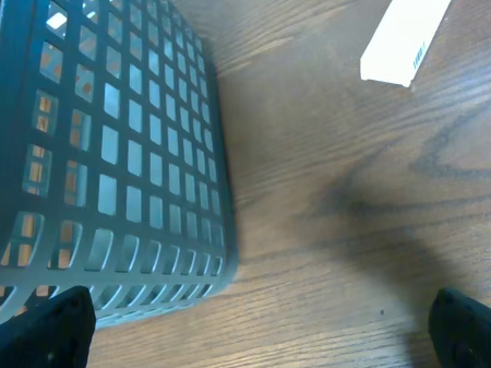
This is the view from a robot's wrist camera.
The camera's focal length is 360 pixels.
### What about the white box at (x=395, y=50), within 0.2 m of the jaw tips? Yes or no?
No

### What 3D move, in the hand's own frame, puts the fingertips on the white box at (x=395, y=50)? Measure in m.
Right by 0.132 m, up by 0.034 m, forward by 0.292 m

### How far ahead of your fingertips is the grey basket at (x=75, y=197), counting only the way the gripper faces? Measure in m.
0.102 m

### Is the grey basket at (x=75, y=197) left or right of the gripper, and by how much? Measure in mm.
Left by 102 mm

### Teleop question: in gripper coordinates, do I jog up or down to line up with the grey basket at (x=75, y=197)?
Down

